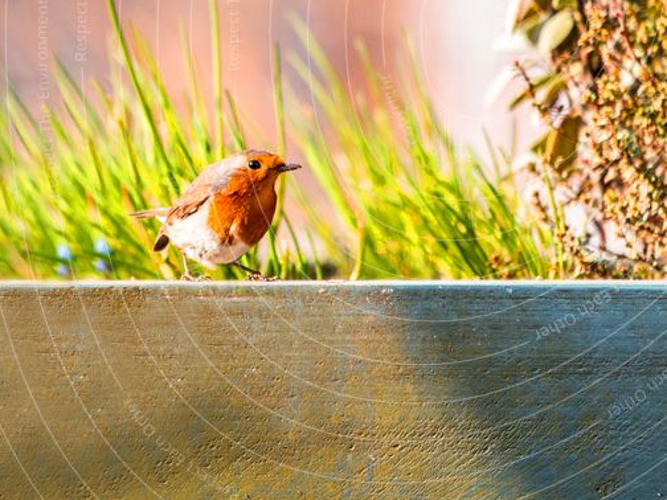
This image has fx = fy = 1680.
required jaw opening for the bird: 79 millimetres
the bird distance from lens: 1071 millimetres
